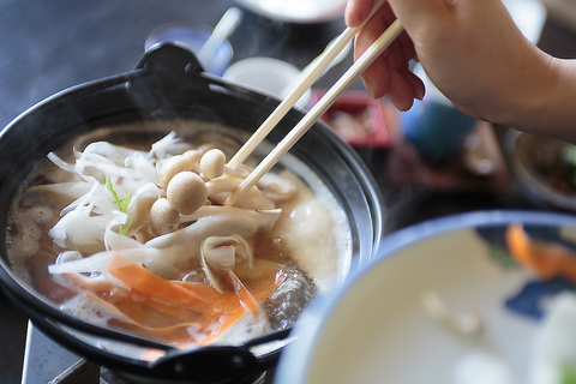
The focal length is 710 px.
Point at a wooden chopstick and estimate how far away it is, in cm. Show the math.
Pixel: (318, 109)
Edge pixels: (227, 203), (400, 23)
Size in the image = sqrt((400 - 227)^2 + (203 - 23)^2) = 250 px
Actual size: about 13.2 cm
Distance = focal length * actual size / size in the image = 710 * 13.2 / 250 = 37.5 cm
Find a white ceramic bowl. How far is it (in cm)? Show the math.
Pixel: (267, 77)
Edge pixels: (229, 66), (310, 91)
Size in the image = sqrt((310 - 229)^2 + (91 - 66)^2) = 85 px
Actual size: about 7.6 cm
Distance = focal length * actual size / size in the image = 710 * 7.6 / 85 = 63.5 cm
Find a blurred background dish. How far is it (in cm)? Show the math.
Pixel: (193, 43)
Edge pixels: (156, 28), (231, 59)
Size in the image = sqrt((231 - 156)^2 + (59 - 28)^2) = 81 px
Actual size: about 7.5 cm
Distance = focal length * actual size / size in the image = 710 * 7.5 / 81 = 65.7 cm
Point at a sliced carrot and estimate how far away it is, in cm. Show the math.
Pixel: (155, 286)
Edge pixels: (109, 267), (208, 301)
Size in the image = sqrt((208 - 109)^2 + (301 - 267)^2) = 105 px
Actual size: about 5.3 cm
Distance = focal length * actual size / size in the image = 710 * 5.3 / 105 = 35.8 cm
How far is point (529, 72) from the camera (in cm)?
40.3
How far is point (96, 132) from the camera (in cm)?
43.2
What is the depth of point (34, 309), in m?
0.313
